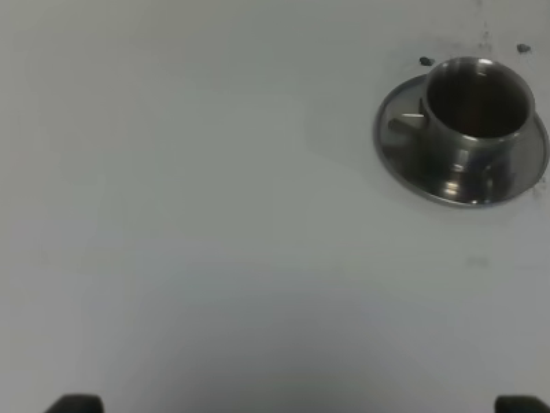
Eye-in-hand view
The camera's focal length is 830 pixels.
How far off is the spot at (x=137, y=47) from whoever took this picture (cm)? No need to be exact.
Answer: Roughly 49 centimeters.
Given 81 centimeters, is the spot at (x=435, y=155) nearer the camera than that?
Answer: yes
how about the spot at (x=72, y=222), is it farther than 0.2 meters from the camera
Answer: yes
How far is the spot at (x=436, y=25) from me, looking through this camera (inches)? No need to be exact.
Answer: Approximately 20 inches.
